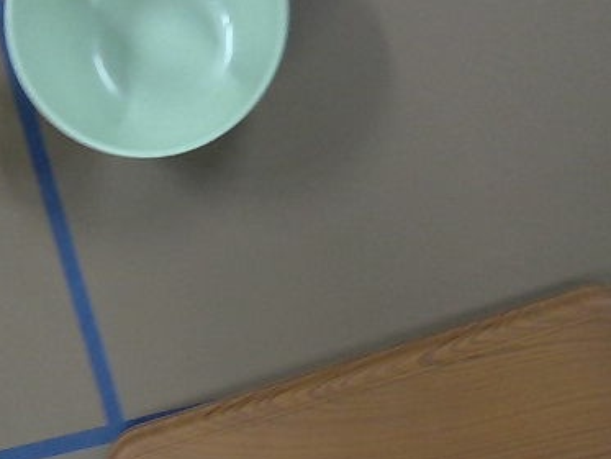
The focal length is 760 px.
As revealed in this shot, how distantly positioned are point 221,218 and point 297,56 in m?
0.091

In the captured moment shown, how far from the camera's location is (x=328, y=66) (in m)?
0.389

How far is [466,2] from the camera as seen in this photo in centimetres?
38.6

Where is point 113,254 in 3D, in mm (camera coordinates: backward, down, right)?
(-398, 14, -102)

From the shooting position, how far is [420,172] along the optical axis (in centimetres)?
39.0

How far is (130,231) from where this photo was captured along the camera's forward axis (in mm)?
397

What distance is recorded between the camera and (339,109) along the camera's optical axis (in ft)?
1.280

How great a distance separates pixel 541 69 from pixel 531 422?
0.566ft

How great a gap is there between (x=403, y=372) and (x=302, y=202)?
10.0cm

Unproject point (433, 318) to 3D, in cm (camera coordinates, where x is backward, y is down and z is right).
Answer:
(-39.4, 4.5, 6.4)

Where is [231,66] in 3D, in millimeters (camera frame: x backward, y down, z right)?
(-378, -81, -37)

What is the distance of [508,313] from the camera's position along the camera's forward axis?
38.8 cm

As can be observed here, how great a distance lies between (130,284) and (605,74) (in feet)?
0.849

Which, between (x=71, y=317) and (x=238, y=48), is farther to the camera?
(x=71, y=317)

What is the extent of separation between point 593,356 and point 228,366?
0.180m

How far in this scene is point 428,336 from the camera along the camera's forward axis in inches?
15.47

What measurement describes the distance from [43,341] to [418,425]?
202 mm

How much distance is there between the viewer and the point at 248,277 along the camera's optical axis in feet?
1.296

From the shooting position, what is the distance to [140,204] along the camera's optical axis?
15.62 inches
